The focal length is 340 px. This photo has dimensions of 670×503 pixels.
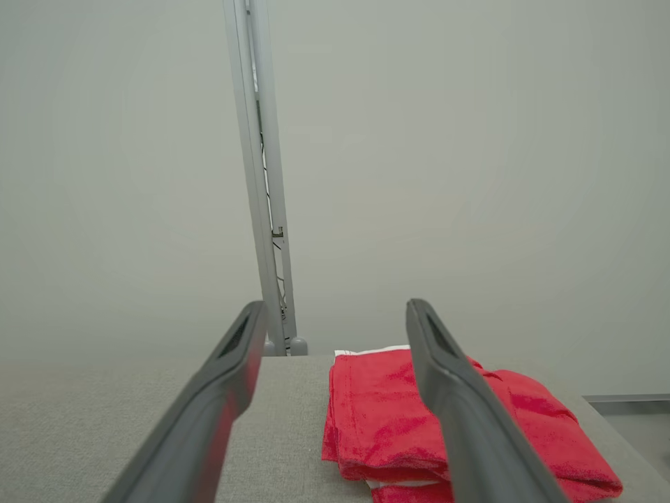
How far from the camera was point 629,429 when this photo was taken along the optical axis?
76.8cm

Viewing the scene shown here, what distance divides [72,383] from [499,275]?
786mm

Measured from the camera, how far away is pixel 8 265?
0.767 m

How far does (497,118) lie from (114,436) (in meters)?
0.781

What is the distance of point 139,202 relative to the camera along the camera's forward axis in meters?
0.733

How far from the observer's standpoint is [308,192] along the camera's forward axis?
72.4 cm

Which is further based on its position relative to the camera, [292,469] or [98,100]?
[98,100]

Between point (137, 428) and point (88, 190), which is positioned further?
point (88, 190)

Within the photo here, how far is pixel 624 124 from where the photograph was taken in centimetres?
66.5

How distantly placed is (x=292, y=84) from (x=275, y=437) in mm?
621

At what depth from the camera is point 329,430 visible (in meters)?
0.271

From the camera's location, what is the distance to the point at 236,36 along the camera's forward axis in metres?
0.669

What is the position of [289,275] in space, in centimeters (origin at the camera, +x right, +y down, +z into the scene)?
(-10.2, 5.4, 76.2)

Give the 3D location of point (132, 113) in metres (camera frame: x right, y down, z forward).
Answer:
(-0.406, -0.276, 0.698)

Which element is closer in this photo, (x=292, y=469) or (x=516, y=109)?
(x=292, y=469)

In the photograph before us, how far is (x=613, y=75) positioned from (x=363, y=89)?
46.7 centimetres

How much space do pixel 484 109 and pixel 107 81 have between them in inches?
29.01

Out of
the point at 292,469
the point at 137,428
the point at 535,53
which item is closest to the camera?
the point at 292,469

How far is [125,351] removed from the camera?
79.9 centimetres

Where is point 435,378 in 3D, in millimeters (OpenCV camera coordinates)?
(24, 30, 80)

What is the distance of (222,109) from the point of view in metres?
0.693

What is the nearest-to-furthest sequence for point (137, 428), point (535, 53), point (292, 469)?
1. point (292, 469)
2. point (137, 428)
3. point (535, 53)

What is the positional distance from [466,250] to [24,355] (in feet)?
3.580
